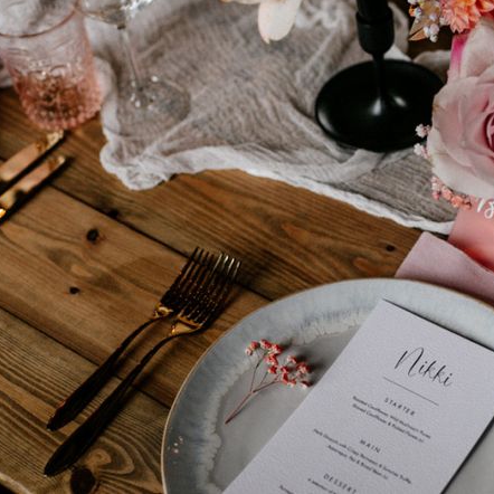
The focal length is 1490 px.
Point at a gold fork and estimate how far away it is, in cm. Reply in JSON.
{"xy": [179, 329], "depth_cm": 99.4}
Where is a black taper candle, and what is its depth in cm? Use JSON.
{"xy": [381, 79], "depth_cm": 112.4}
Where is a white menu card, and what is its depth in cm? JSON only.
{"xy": [387, 415], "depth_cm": 92.0}
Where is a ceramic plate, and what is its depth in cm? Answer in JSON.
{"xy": [320, 340], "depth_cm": 96.9}
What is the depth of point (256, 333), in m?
0.969
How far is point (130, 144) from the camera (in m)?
1.140
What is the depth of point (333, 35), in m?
1.224
